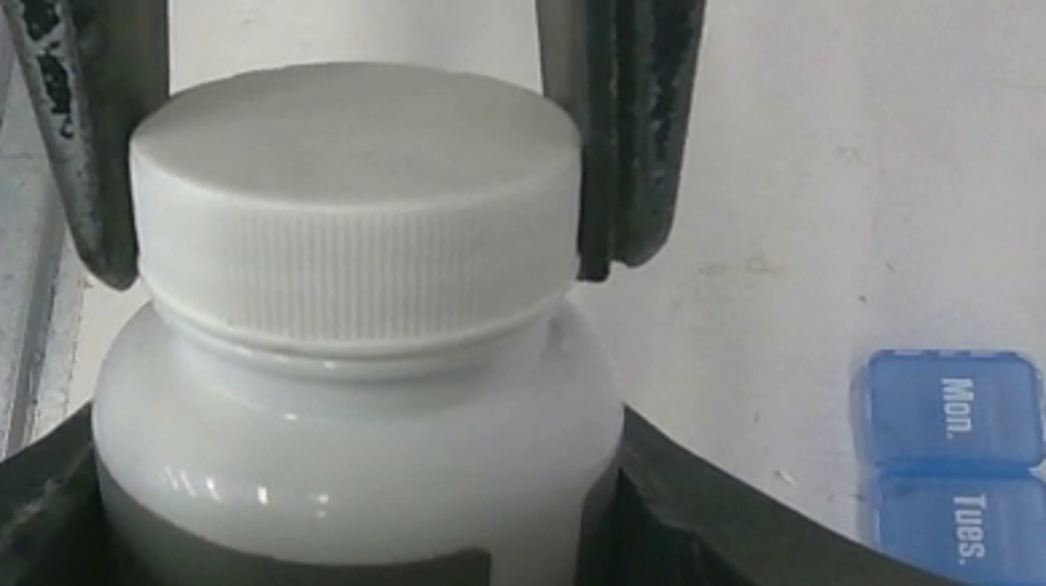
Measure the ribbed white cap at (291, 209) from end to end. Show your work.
Physical span ≈ 3.5 cm
Opposite edges: (135, 209), (576, 209)
Apparent span = 576 − 135 = 441 px
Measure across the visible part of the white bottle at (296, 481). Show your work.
Physical span ≈ 4.5 cm
Opposite edges: (106, 481), (609, 481)
Apparent span = 609 − 106 = 503 px
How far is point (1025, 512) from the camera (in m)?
0.241
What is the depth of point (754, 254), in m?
0.291
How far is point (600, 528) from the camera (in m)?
0.095
